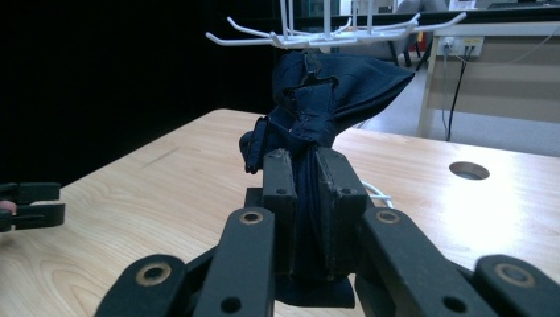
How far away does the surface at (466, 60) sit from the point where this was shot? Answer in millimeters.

1241 mm or so.

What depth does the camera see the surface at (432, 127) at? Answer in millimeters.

The surface at (432, 127) sits about 1492 mm away.

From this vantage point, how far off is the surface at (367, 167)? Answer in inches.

Close to 17.2 in.

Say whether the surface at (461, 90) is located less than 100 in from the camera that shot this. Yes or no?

yes

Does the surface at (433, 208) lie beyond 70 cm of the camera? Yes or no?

no

